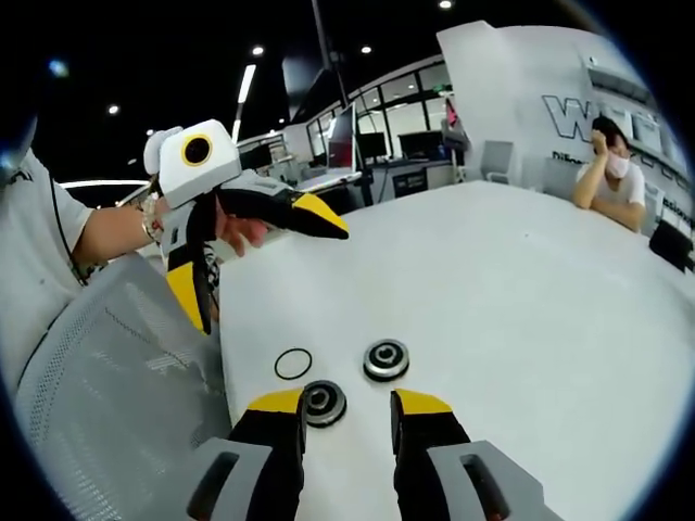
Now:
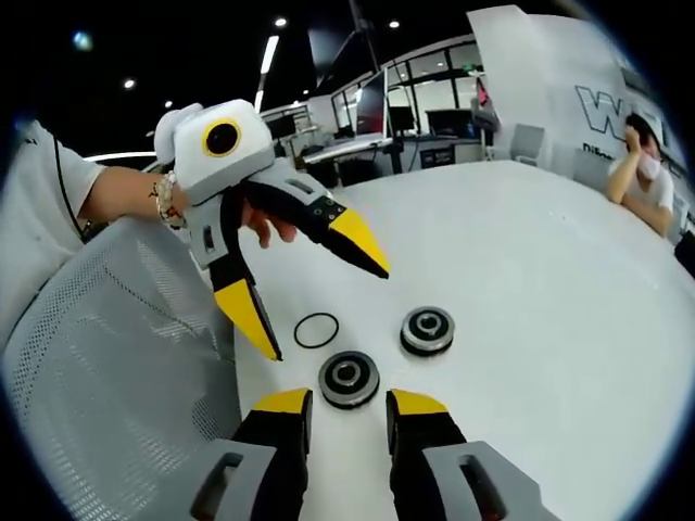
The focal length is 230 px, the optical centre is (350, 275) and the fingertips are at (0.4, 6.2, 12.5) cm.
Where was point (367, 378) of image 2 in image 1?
[335, 402]
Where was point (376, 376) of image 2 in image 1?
[342, 399]
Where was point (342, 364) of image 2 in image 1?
[314, 391]
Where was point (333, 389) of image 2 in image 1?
[308, 411]
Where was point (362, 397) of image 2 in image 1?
[332, 416]
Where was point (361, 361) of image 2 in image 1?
[329, 389]
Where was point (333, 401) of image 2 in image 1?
[309, 420]
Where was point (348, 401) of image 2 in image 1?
[321, 420]
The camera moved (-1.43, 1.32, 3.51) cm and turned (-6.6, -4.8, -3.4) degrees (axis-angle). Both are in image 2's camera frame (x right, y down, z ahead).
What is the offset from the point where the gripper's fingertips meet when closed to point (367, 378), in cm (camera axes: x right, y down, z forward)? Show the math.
In image 1: (335, 402)
Lens distortion: too large to triangulate
Estimated depth ~ 14.1 cm
Right of the camera ~ 1.1 cm
Down from the camera ~ 6.8 cm
From the fingertips = (right, down, depth) - fingertips = (1.1, 6.8, 14.1) - (0.4, 6.2, 12.5) = (0.7, 0.6, 1.6) cm
Between the fingers? no
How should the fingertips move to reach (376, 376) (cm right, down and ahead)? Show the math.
In image 1: (342, 399)
Lens distortion: too large to triangulate
Estimated depth ~ 14.2 cm
Right of the camera ~ 1.7 cm
Down from the camera ~ 6.7 cm
From the fingertips = (right, down, depth) - fingertips = (1.7, 6.7, 14.2) - (0.4, 6.2, 12.5) = (1.3, 0.5, 1.7) cm
Between the fingers? no
